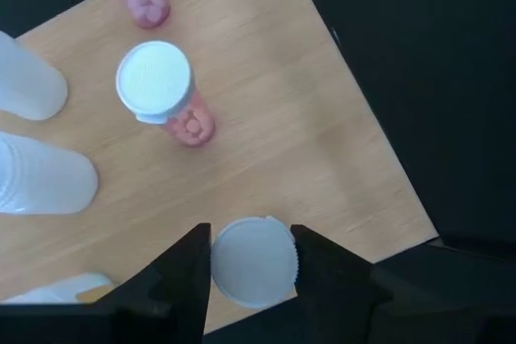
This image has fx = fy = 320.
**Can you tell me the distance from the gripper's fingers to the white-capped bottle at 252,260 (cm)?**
1.4 centimetres

